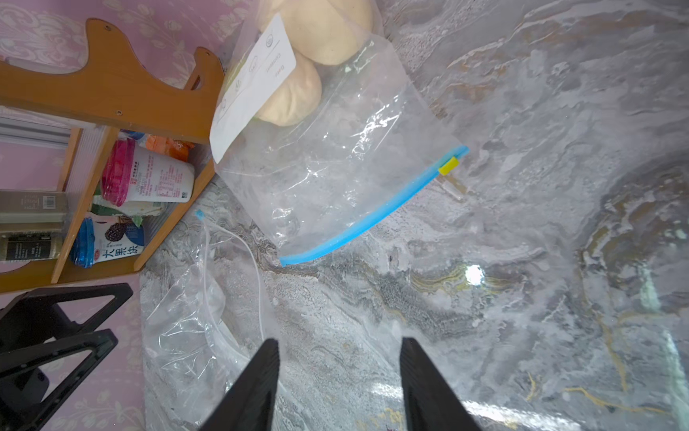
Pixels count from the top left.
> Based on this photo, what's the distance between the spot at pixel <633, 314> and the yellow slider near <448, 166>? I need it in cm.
14.0
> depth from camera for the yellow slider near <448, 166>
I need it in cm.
22.3
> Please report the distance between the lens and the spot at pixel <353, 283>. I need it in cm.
28.8
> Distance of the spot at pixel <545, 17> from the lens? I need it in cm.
18.9
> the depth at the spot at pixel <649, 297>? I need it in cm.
16.5
